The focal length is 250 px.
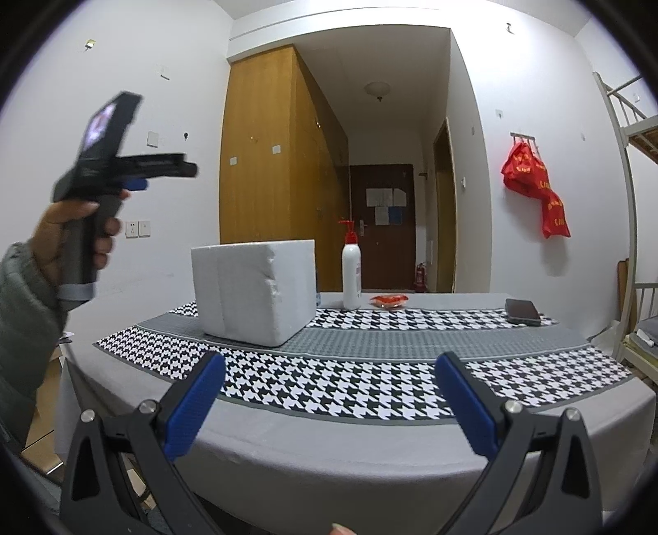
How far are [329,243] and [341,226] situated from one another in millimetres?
701

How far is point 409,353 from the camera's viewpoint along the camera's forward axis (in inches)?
13.48

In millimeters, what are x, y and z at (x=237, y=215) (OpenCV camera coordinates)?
(-664, -466, 1698)

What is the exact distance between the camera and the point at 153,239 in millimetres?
1138

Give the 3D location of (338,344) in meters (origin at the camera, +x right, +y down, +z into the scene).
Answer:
(0.014, 0.101, 0.387)

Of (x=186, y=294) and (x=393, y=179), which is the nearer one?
(x=186, y=294)

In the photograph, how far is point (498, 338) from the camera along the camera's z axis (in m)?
0.346

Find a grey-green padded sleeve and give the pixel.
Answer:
(25,313)

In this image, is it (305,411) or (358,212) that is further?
(358,212)

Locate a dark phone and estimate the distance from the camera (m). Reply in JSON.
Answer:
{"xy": [522, 312], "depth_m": 0.420}

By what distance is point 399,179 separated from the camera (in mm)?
3707

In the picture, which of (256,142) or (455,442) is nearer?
(455,442)

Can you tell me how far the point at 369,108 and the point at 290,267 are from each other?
3.194m

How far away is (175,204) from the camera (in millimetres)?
1282

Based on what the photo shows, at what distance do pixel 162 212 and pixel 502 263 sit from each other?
201.5 cm

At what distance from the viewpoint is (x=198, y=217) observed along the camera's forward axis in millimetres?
1499

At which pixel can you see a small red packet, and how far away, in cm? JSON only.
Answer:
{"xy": [389, 301], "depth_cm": 55.0}

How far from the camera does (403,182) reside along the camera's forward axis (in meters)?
3.703

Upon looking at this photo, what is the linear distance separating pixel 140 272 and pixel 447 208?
293.1 centimetres

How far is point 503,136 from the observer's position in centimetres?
108.5

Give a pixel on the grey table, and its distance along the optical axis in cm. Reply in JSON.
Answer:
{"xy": [350, 453], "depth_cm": 16.8}
